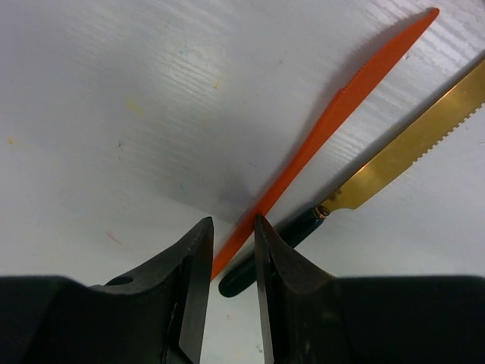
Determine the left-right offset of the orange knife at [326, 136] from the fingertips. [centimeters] 4.0 centimetres to the right.
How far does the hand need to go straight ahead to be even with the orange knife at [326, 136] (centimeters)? 1.5 centimetres.
